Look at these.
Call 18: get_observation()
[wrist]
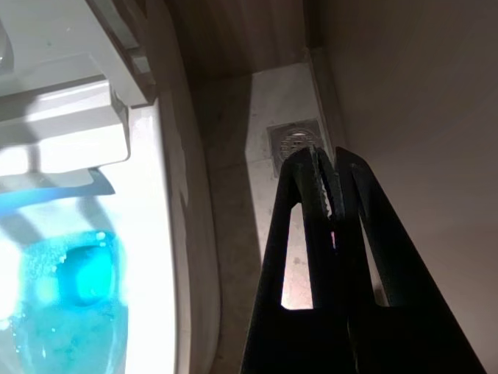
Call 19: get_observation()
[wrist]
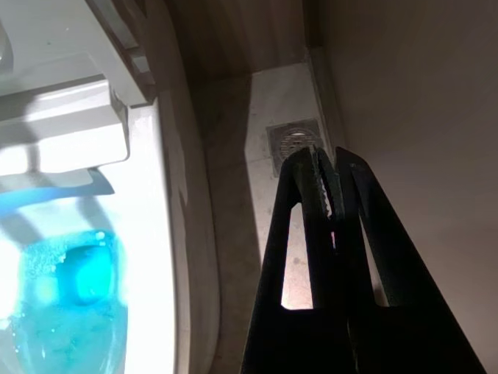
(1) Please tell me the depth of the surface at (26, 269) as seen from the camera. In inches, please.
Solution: 26.4
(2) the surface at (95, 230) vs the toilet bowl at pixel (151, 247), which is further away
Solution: surface at (95, 230)
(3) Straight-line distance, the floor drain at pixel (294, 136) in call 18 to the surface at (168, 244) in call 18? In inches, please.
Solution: 20.7
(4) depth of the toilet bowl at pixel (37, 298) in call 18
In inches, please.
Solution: 26.3
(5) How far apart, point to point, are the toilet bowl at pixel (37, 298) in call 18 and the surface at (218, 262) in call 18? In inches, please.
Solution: 12.2
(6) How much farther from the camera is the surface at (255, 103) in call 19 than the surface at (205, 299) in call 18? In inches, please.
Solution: 14.1
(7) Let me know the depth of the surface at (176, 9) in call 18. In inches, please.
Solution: 30.4
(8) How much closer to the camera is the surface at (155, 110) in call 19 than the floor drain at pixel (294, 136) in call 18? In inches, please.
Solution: 16.9
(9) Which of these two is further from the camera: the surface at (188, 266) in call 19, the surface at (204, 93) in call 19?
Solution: surface at (204, 93) in call 19
